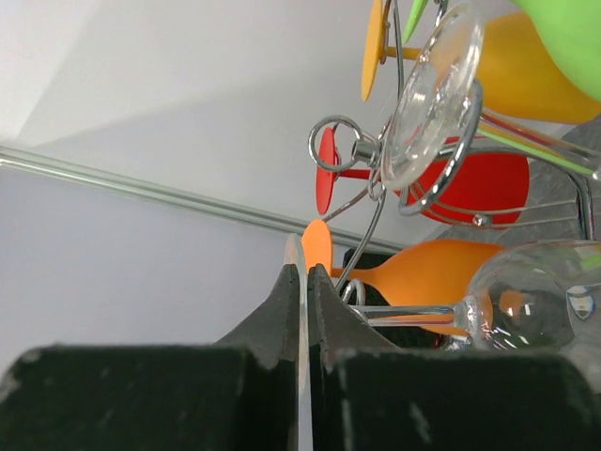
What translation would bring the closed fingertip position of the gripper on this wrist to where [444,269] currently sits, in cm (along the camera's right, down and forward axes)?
(10.7, 1.6, 15.4)

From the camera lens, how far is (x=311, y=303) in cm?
10.4

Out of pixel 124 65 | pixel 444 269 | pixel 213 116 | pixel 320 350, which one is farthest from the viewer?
pixel 213 116

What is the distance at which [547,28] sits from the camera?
19.7cm

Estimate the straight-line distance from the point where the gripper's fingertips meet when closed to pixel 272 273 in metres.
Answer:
0.75

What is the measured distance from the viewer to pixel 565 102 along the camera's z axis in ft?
0.89

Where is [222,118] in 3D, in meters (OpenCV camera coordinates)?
(-0.130, -0.178, 0.680)

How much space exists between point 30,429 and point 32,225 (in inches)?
36.87

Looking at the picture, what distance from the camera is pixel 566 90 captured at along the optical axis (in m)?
0.27

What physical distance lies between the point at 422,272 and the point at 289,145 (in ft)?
1.51

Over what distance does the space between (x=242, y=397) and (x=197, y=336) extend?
816mm

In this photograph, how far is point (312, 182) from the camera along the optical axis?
31.63 inches

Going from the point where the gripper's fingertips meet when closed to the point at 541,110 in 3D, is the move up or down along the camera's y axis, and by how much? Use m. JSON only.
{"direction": "up", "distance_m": 0.098}

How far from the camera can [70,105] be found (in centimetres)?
70.9

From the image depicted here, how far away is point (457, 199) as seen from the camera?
321 mm

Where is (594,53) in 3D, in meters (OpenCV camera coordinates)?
(0.138, -0.080, 0.185)

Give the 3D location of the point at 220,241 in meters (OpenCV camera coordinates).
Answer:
(-0.175, 0.036, 0.893)

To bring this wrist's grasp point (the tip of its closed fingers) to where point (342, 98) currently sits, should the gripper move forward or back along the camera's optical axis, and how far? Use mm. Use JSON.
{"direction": "forward", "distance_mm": 453}

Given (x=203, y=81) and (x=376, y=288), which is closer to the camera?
(x=376, y=288)

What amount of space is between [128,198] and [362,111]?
550 mm

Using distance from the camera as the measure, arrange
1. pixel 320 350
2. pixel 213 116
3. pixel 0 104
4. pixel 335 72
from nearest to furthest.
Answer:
pixel 320 350 → pixel 335 72 → pixel 213 116 → pixel 0 104

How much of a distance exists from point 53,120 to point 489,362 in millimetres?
880

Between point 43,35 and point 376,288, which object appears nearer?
point 376,288

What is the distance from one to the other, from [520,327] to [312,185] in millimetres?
667

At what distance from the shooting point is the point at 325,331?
3.36 inches

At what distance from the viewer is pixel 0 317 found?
28.89 inches

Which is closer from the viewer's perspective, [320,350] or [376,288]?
[320,350]
